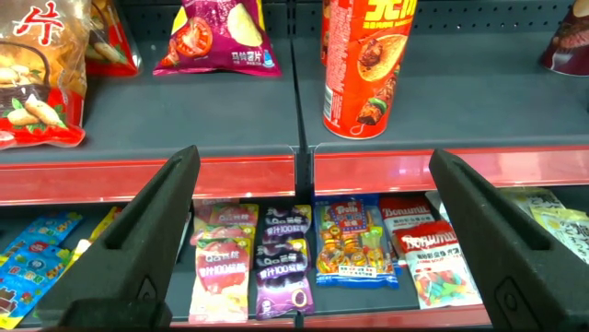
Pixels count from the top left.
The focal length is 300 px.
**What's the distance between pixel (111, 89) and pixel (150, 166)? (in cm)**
16.6cm.

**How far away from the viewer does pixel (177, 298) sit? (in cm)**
59.1cm.

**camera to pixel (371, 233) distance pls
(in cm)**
65.2cm.

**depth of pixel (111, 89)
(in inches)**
14.6in.

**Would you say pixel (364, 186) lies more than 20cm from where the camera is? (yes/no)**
Yes.

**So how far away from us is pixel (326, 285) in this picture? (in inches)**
23.4in.

